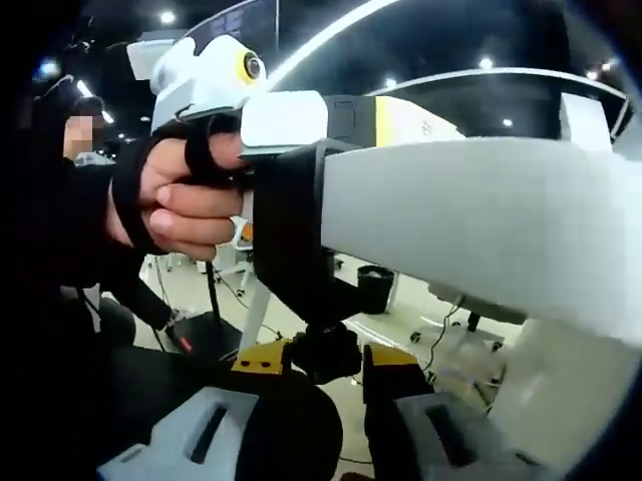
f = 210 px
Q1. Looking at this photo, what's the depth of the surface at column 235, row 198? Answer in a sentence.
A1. The camera is separated from the surface at column 235, row 198 by 11.1 cm.

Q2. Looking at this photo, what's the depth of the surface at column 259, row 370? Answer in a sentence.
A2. The camera is separated from the surface at column 259, row 370 by 7.2 cm.

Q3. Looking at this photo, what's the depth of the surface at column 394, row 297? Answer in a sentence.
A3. The camera is separated from the surface at column 394, row 297 by 141.8 cm.

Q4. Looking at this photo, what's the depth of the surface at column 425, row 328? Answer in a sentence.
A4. The camera is separated from the surface at column 425, row 328 by 117.0 cm.

